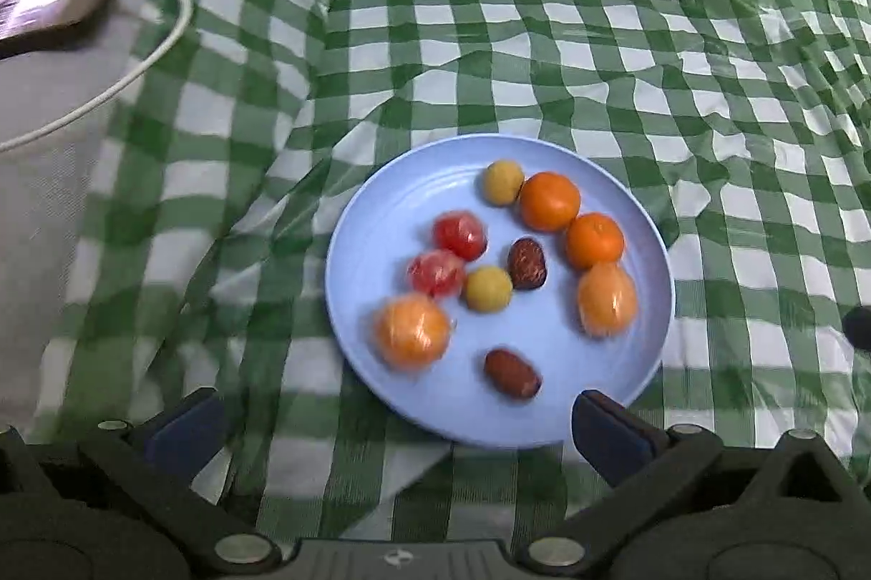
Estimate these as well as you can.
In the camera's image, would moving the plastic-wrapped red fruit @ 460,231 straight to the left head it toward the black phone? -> yes
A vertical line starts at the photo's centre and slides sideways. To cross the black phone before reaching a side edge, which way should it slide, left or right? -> left
